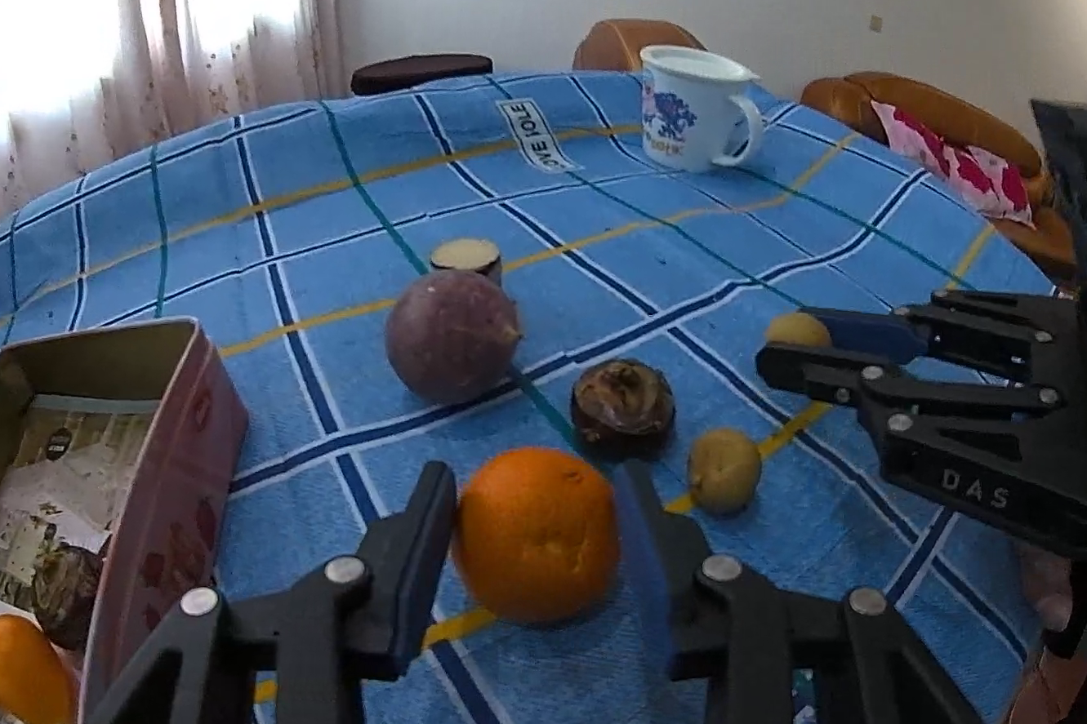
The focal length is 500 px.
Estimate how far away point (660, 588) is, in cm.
7.3
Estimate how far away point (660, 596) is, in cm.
7.2
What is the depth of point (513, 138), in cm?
39.0
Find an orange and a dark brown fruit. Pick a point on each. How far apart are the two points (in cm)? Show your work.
Orange: at (536, 547), depth ≈ 11.0 cm
Dark brown fruit: at (622, 403), depth ≈ 16.8 cm
Gap in the image plane ≈ 4.0 cm
Depth gap = 16.8 - 11.0 = 5.8 cm
Distance = √(gap in the image plane² + depth gap²) = √(4.0² + 5.8²) = 7.0 cm
